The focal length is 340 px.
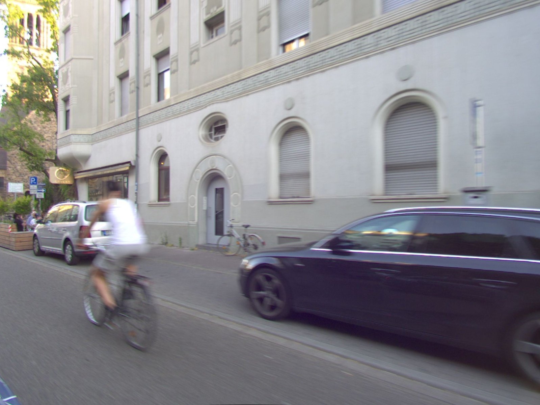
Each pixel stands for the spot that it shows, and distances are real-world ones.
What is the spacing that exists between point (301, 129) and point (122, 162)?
926 centimetres

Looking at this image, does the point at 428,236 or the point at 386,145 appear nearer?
the point at 428,236

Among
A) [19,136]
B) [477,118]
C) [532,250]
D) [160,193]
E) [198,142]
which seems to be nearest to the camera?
[532,250]

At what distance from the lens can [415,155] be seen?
7229mm

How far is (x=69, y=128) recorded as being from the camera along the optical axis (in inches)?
661

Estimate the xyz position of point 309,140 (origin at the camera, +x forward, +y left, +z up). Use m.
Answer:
(8.87, -1.01, 1.56)

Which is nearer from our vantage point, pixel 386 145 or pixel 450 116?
pixel 450 116

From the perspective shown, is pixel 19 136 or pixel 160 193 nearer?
pixel 160 193

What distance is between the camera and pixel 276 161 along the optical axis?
30.8 feet

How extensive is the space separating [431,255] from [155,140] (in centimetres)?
1109

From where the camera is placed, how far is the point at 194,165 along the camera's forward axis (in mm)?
11409

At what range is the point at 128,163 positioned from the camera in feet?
46.7

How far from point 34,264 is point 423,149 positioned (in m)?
10.0

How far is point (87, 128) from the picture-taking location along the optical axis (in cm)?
1665

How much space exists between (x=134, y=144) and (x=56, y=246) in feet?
20.7

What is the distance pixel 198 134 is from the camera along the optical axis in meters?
11.4

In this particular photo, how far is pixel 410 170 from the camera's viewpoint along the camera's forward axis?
7.32 metres

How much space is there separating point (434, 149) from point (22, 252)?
12811 millimetres

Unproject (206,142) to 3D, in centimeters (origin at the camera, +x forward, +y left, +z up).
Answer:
(1118, 215, 197)

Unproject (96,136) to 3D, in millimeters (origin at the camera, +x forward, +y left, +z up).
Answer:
(16225, 8617, 3175)

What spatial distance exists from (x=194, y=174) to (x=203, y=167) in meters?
0.50

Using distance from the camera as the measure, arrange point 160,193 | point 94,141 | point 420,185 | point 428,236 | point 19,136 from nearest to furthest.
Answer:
point 428,236, point 420,185, point 160,193, point 94,141, point 19,136

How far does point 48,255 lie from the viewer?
10115 mm
